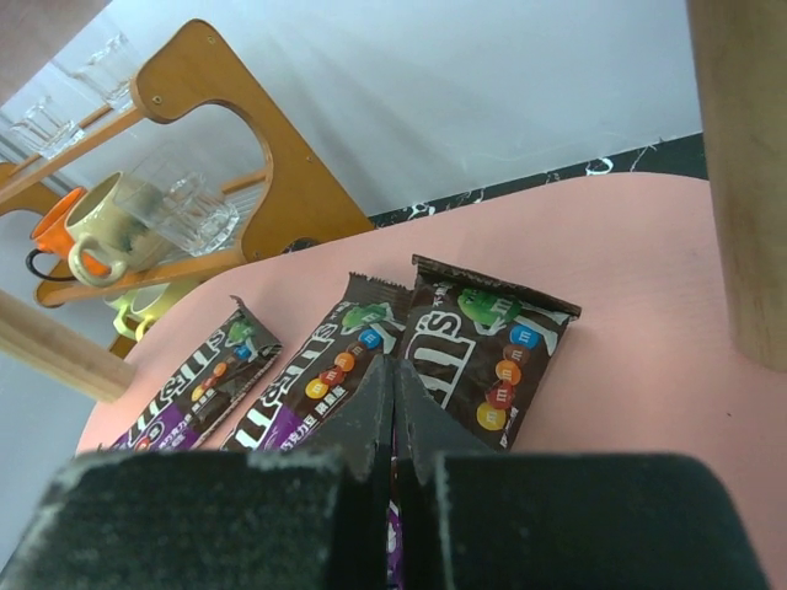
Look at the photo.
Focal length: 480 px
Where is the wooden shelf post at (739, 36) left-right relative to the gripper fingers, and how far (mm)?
right by 66mm
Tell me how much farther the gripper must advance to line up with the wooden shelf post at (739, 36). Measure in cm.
1.3cm
